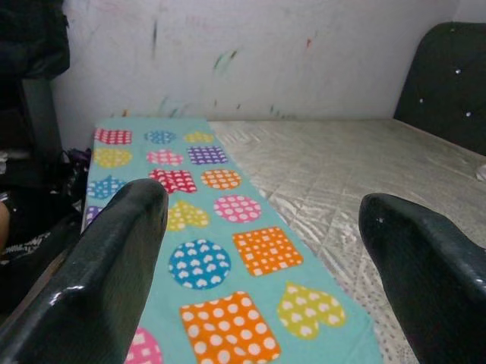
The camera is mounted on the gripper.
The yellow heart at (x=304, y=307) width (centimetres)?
about 11.6 centimetres

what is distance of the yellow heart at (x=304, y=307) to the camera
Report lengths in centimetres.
about 58.1 centimetres

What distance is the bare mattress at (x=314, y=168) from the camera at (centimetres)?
about 113.6 centimetres

